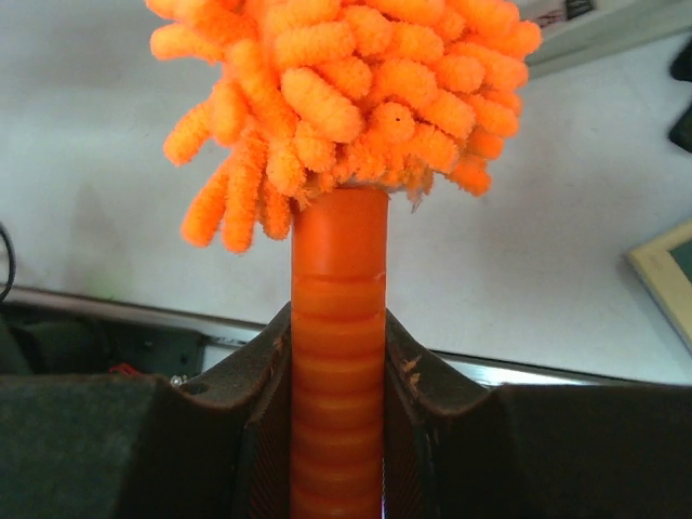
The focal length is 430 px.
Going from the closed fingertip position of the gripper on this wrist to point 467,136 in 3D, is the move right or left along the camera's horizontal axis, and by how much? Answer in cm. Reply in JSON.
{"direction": "right", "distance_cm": 3.0}

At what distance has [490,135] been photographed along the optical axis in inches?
4.26

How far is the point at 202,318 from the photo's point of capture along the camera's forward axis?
32.5 cm

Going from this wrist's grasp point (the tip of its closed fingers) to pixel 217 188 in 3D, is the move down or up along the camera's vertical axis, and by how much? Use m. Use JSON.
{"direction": "up", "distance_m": 0.034}

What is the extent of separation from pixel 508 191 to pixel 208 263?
0.222 m

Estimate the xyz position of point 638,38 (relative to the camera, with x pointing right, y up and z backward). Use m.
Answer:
(0.178, 0.137, -0.257)

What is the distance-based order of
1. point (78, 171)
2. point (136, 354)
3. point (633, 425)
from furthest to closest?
1. point (78, 171)
2. point (136, 354)
3. point (633, 425)

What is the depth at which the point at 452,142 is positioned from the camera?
0.317ft

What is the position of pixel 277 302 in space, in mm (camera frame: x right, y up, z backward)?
(-49, -28, -312)

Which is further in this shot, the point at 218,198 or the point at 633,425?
the point at 218,198

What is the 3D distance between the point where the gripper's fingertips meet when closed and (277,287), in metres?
0.169

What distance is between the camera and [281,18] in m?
0.084

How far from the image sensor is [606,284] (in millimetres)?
262

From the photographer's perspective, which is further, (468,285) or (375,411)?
(468,285)

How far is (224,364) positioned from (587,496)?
75 millimetres

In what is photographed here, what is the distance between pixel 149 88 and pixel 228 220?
0.319 m

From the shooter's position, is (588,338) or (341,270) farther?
(588,338)

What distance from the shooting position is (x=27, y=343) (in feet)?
0.910

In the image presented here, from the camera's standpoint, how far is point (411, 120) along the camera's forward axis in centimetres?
9.2

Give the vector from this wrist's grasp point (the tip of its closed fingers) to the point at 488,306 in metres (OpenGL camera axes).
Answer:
(0.095, -0.010, -0.128)

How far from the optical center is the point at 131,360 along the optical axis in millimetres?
326

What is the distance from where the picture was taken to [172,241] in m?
0.335

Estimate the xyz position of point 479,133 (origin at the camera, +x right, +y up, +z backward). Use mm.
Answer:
(34, 33, -108)

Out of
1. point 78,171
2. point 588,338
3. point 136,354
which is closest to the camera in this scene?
point 588,338

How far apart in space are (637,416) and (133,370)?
349mm

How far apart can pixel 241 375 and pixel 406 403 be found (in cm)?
3.3

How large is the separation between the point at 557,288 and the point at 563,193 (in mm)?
61
